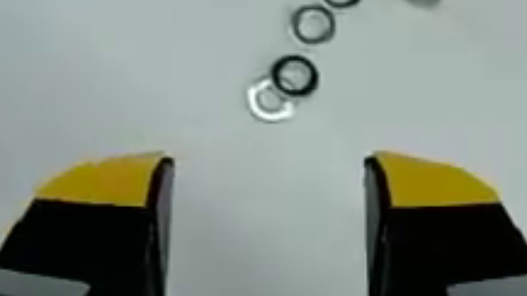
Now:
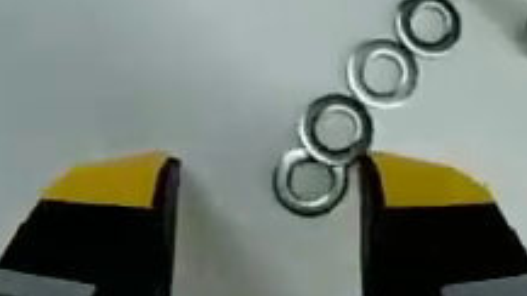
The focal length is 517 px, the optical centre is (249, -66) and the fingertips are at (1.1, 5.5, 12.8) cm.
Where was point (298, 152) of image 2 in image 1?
[263, 87]
